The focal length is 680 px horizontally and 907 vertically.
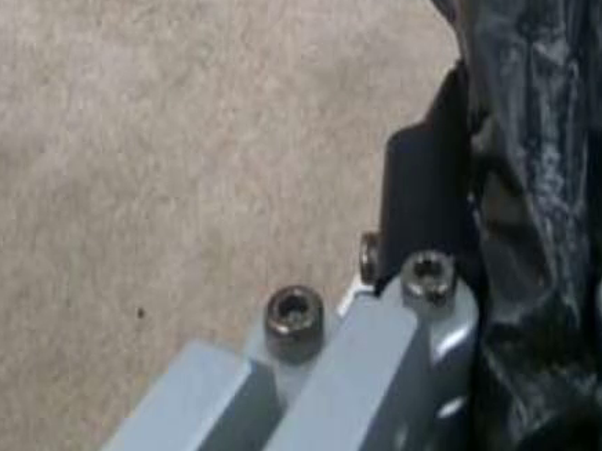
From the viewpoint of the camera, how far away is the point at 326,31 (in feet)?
2.324

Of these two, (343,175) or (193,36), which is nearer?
(343,175)

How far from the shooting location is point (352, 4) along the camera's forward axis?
2.412 ft

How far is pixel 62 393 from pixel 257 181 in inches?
7.57

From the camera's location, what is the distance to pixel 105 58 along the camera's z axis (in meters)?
0.650

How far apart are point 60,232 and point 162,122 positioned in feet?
0.371

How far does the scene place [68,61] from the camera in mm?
643

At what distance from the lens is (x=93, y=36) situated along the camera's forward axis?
2.173 ft

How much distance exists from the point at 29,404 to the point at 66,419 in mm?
25

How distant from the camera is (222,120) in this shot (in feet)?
2.066

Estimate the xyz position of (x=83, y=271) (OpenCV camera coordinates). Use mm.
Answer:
(-155, 23, 541)

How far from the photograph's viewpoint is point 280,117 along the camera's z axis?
2.093 feet

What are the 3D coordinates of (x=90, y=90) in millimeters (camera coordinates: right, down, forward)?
(-180, -91, 629)

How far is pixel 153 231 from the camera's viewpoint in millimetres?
564

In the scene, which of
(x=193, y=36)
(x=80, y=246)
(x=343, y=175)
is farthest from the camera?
(x=193, y=36)

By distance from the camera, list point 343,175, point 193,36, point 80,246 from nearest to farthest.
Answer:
point 80,246, point 343,175, point 193,36

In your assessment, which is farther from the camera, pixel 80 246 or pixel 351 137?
pixel 351 137

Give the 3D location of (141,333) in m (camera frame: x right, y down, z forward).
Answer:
(-0.109, 0.055, 0.519)

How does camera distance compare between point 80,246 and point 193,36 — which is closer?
point 80,246

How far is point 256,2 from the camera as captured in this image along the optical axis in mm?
717

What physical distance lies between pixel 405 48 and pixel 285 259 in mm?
250

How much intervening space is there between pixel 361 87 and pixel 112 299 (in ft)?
0.912

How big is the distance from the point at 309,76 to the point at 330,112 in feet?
0.134
